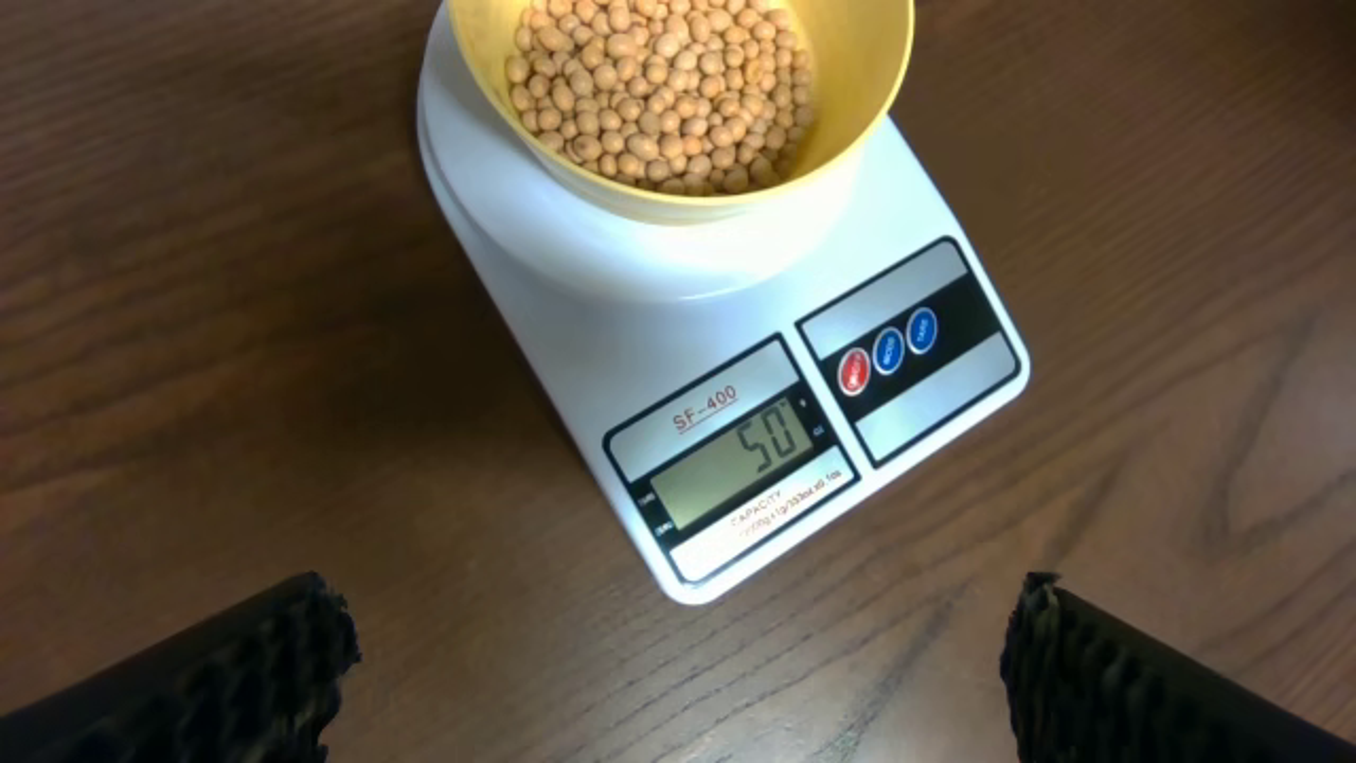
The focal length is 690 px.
width (the display)	1.8 centimeters.
closer to viewer the white digital scale vs the pale yellow bowl	The pale yellow bowl.
length of the display	5.1 centimeters.
